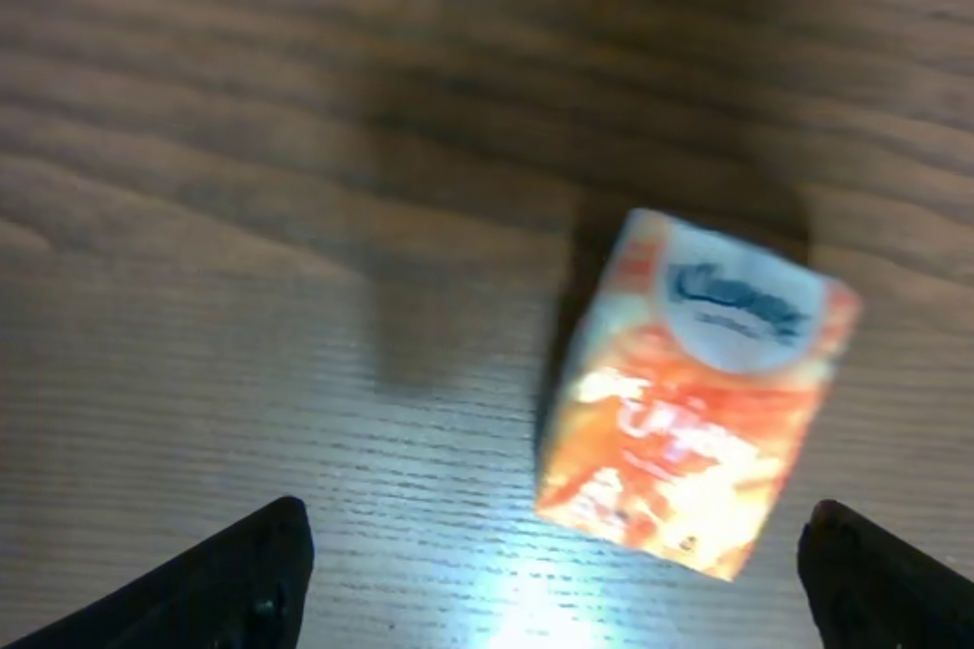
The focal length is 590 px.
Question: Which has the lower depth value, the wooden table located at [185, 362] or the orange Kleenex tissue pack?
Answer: The orange Kleenex tissue pack.

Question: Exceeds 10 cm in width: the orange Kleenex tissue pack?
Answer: No.

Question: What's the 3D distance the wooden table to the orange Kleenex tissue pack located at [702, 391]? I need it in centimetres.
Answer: 12.9 cm.

